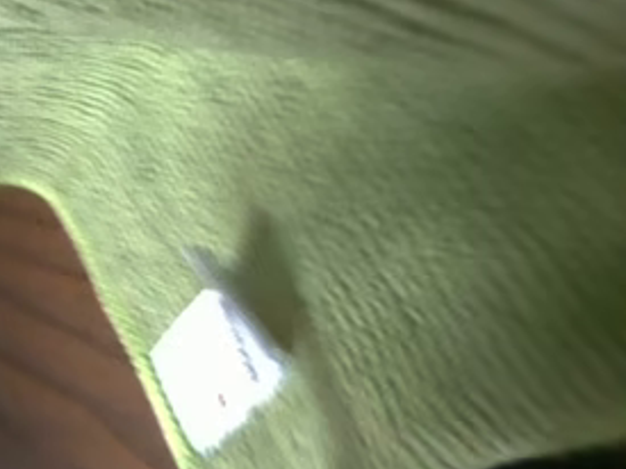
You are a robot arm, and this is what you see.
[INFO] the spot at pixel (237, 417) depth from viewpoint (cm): 12.4
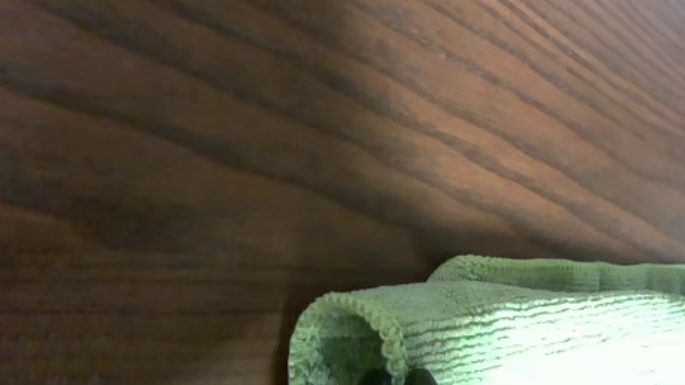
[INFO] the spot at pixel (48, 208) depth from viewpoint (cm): 9.3
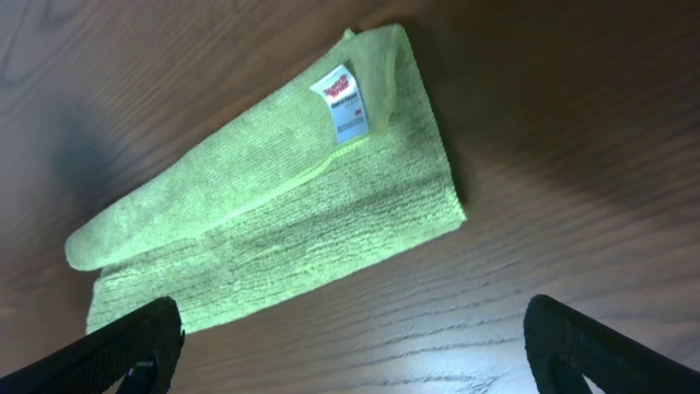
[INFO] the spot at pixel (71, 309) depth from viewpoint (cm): 35.4
